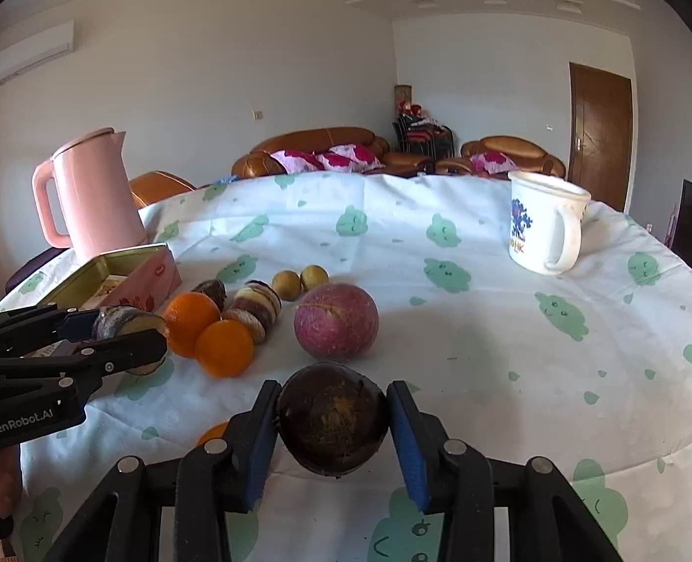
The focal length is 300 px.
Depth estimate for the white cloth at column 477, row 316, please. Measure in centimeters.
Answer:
approx. 22.2 cm
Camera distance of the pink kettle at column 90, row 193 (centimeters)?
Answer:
approx. 32.8 cm
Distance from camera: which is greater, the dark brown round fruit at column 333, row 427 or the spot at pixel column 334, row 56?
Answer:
the spot at pixel column 334, row 56
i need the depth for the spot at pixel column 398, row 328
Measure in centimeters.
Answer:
approx. 21.6 cm
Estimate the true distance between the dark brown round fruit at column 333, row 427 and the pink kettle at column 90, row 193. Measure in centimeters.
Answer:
approx. 49.2 cm
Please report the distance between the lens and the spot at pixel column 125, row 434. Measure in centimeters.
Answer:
approx. 13.5 cm
